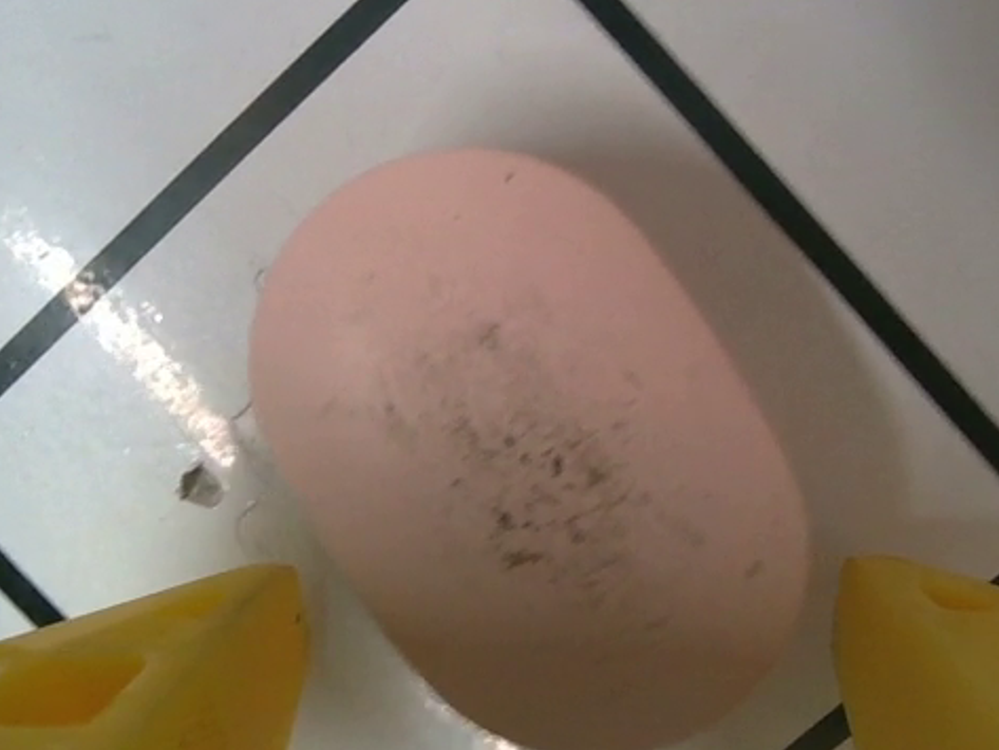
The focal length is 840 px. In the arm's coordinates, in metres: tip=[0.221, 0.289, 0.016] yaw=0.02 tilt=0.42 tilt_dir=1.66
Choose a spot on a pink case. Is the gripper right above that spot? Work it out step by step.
Pink case: pixel (533, 448)
Where the gripper would land: (569, 606)
Error right in the image ~ -0.003 m
Error up in the image ~ 0.022 m
Image right, in the arm's axes = (cos(yaw), sin(yaw)) = (cos(0.02), sin(0.02)) = (1.000, 0.020)
Image up, in the arm's axes = (-sin(yaw), cos(yaw)) = (-0.020, 1.000)
Move = error right * image right + error up * image up = -0.003 * (1.000, 0.020) + 0.022 * (-0.020, 1.000) = (-0.003, 0.022) m
Goal = tip + move = (0.221, 0.289) + (-0.003, 0.022) = (0.218, 0.311) m
Distance to move = sqrt((-0.003)**2 + 0.022**2) = 0.022 m
Lined up (within 0.02 m)? 0.022 >= 0.02, so no
